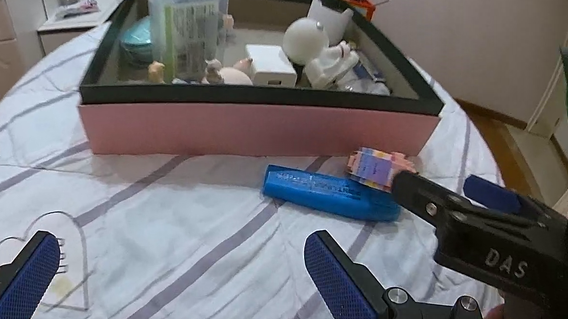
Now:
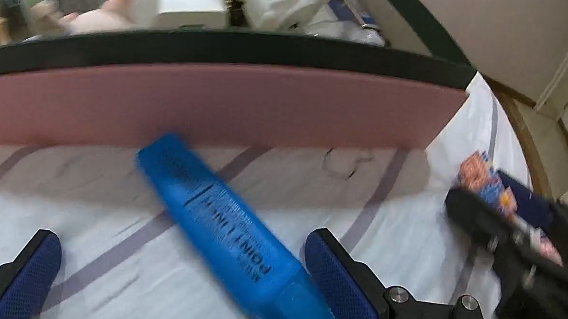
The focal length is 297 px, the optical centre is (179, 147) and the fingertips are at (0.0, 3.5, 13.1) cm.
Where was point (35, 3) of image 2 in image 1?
[171, 53]
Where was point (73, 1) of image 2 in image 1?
[195, 55]
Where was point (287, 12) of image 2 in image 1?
[334, 75]
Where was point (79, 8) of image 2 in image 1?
[198, 61]
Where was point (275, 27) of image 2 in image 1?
[326, 83]
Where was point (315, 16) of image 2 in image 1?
[346, 75]
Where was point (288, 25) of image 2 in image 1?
[331, 81]
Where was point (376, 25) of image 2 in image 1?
[383, 78]
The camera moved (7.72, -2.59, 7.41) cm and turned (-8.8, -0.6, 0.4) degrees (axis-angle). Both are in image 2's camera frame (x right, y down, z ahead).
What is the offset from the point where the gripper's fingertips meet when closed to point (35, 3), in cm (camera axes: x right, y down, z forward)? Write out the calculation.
In image 1: (171, 53)
Lens distortion: too large to triangulate
Depth by eye ≈ 14.1 cm
Right of the camera ≈ -8.3 cm
Down from the camera ≈ -8.3 cm
From the fingertips = (right, down, depth) - fingertips = (-8.3, -8.3, 14.1) - (0.0, 3.5, 13.1) = (-8.3, -11.8, 1.0) cm
Is that point where the fingertips would close? no
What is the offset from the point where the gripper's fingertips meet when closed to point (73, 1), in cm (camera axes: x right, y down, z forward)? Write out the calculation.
In image 1: (195, 55)
Lens distortion: too large to triangulate
Depth by eye ≈ 15.0 cm
Right of the camera ≈ -6.2 cm
Down from the camera ≈ -8.6 cm
From the fingertips = (right, down, depth) - fingertips = (-6.2, -8.6, 15.0) - (0.0, 3.5, 13.1) = (-6.2, -12.1, 1.9) cm
Is that point where the fingertips would close? no
